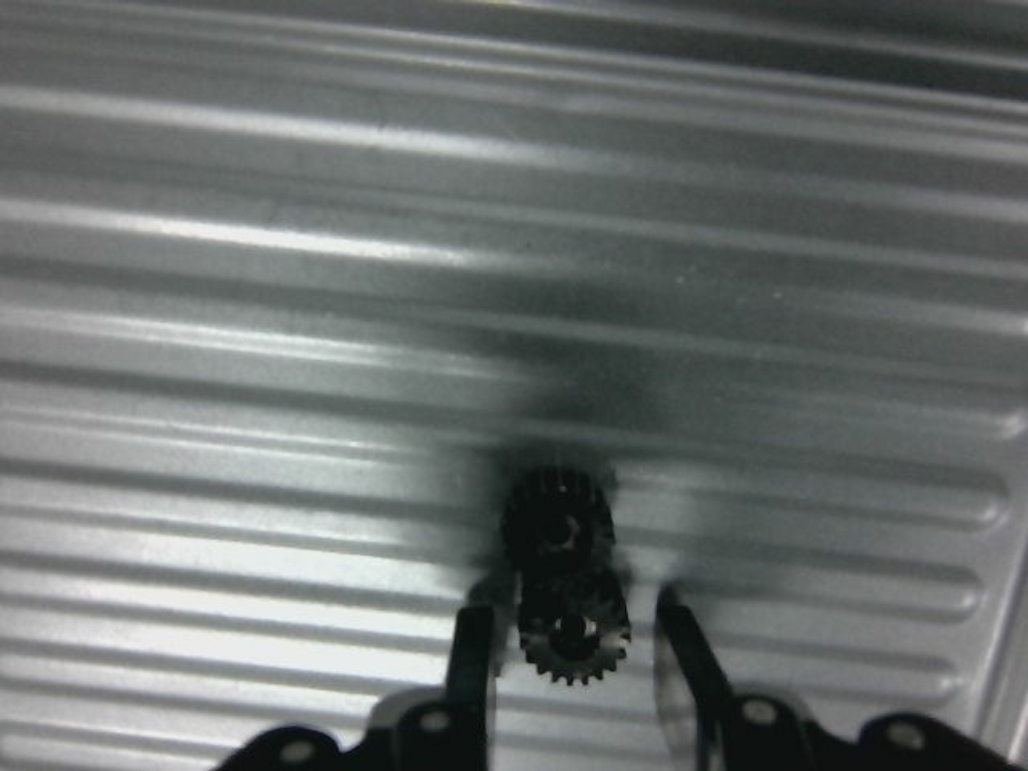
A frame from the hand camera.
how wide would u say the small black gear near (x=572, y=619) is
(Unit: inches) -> Approximately 0.8 in
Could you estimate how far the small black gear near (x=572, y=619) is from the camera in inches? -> Approximately 5.6 in
